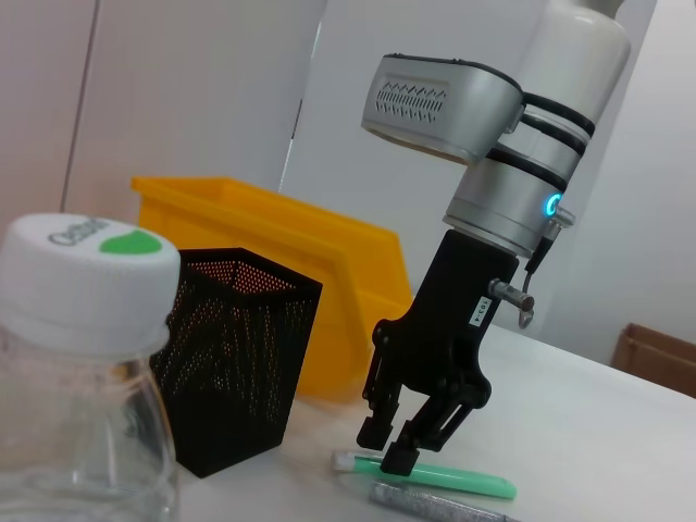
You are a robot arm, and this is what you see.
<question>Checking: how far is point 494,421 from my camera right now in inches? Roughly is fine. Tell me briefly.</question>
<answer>It's roughly 22in from the lens.</answer>
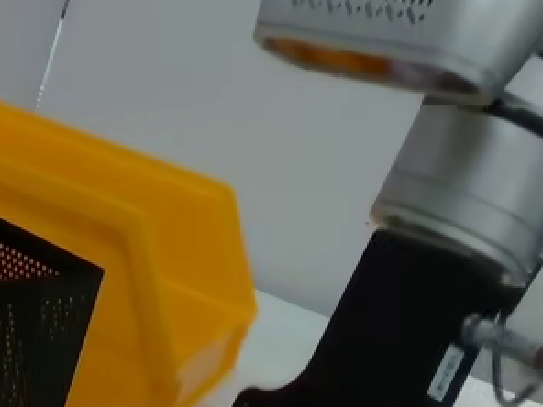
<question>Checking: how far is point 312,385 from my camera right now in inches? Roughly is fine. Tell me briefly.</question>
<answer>It's roughly 15in from the lens.</answer>
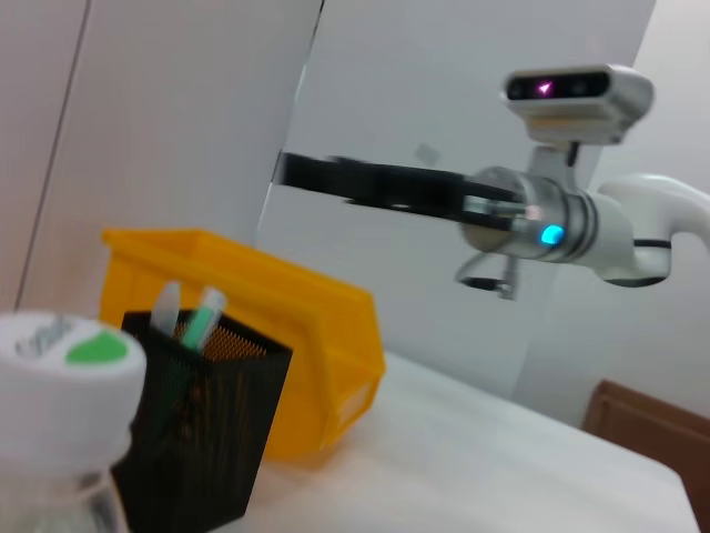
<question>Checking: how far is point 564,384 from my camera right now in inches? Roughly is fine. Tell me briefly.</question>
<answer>It's roughly 106in from the lens.</answer>
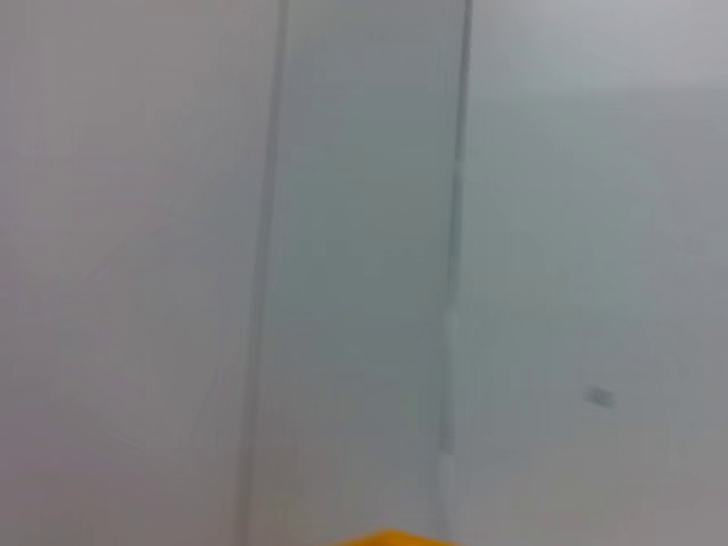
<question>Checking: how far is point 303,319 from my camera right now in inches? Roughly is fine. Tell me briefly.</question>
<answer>It's roughly 27in from the lens.</answer>
